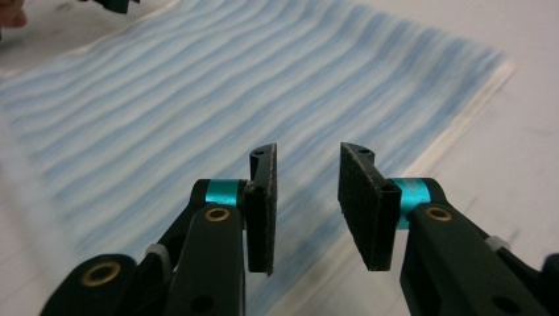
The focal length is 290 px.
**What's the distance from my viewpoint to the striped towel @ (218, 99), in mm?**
192

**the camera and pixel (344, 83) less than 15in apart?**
Yes

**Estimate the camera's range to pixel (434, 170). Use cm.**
14.5

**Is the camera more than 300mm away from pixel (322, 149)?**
No

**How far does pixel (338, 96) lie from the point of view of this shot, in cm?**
18.3

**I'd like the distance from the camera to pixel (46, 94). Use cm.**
21.3

